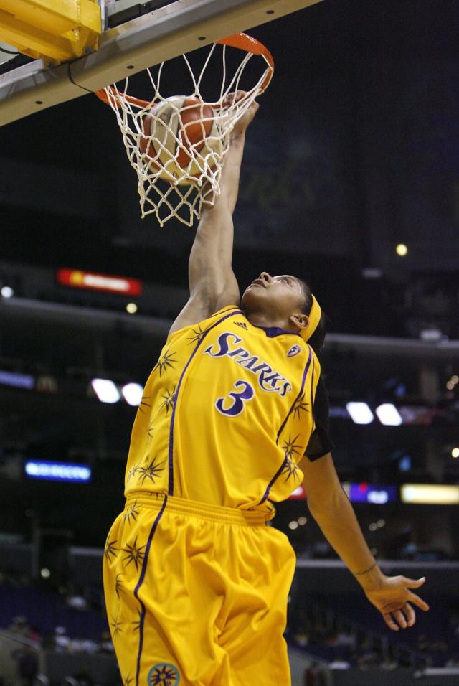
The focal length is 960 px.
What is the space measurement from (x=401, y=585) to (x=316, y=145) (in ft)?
46.6

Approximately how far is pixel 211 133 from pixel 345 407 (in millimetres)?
18531

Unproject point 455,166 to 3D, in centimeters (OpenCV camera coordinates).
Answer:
(396, -310, 1688)

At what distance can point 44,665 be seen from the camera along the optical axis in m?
14.3

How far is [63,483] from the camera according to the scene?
2128 centimetres

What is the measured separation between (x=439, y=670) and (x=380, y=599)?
13626 millimetres

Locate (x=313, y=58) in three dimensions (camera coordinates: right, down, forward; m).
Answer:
(1.27, -4.32, 14.62)

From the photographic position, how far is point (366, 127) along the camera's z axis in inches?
633

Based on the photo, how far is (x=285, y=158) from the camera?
17.6 metres

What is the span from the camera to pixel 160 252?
21.3 metres

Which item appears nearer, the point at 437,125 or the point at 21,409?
the point at 437,125

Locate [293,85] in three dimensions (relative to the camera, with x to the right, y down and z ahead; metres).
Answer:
(1.01, -4.05, 15.17)

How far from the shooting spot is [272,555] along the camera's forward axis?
3.13 metres

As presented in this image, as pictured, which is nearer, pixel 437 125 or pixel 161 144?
pixel 161 144

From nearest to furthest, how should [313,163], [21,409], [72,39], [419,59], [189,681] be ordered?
1. [189,681]
2. [72,39]
3. [419,59]
4. [313,163]
5. [21,409]

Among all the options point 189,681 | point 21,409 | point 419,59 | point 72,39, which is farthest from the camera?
point 21,409

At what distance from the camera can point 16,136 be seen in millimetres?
17969

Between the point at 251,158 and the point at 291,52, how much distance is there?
354 cm

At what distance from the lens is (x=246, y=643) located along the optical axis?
9.75 feet

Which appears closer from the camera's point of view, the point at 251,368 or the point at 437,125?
the point at 251,368

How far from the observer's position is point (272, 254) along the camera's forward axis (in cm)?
2014

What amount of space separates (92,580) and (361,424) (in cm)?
710

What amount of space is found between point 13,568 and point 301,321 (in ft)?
62.8
